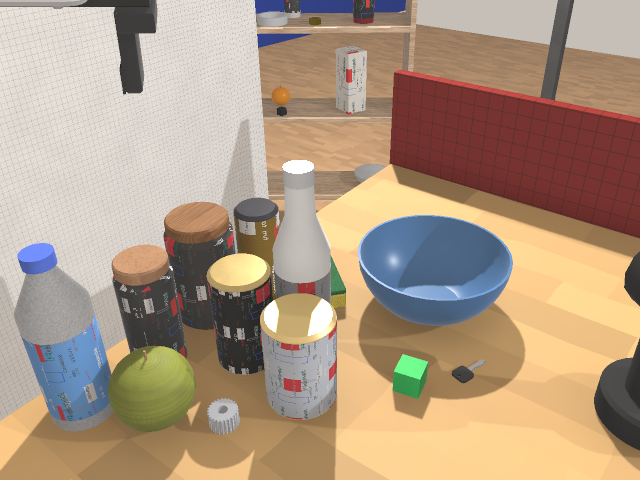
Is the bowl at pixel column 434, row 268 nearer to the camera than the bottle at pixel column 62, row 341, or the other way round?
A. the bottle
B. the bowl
A.
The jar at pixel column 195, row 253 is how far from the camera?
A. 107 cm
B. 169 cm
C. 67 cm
C.
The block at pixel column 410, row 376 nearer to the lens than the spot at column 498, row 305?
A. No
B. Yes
B.
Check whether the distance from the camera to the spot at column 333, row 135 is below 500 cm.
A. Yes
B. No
A.
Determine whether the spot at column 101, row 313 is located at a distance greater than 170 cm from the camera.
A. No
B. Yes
A.
